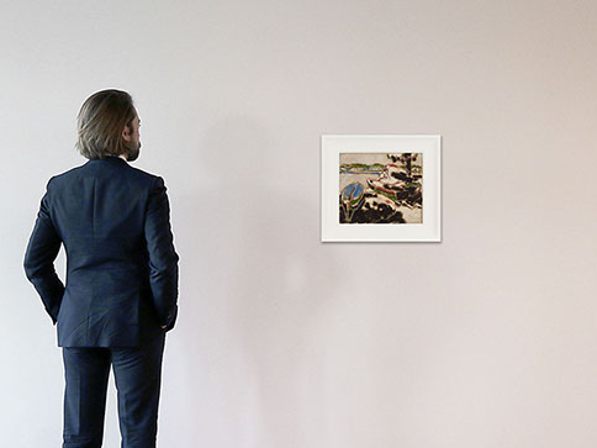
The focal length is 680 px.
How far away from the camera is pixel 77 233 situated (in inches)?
93.9

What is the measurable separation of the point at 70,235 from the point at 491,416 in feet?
6.10

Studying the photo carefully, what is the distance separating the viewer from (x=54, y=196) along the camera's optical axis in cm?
242

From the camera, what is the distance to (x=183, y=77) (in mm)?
2986

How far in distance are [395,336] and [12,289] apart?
5.44ft

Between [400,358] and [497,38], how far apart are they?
1434 mm

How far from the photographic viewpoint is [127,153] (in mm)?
2463

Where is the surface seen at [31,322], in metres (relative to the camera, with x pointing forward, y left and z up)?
(3.02, 1.15, -0.43)

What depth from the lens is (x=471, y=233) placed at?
9.55ft

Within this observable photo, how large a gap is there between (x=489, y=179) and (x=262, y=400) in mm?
1366

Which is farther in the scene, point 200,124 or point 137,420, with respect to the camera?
point 200,124

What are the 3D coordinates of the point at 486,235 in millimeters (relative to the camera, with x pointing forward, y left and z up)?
(2905, -811, -48)

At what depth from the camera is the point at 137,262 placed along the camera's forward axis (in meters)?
2.40

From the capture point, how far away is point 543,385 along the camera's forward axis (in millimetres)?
2875

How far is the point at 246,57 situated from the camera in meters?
2.98

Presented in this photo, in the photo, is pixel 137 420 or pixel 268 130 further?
pixel 268 130

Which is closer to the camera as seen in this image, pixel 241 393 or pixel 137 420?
pixel 137 420

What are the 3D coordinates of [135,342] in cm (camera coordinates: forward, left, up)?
(233, 55, -40)

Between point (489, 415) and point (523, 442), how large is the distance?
0.62 feet

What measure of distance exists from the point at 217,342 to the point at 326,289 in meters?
0.52

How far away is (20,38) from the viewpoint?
3.04m
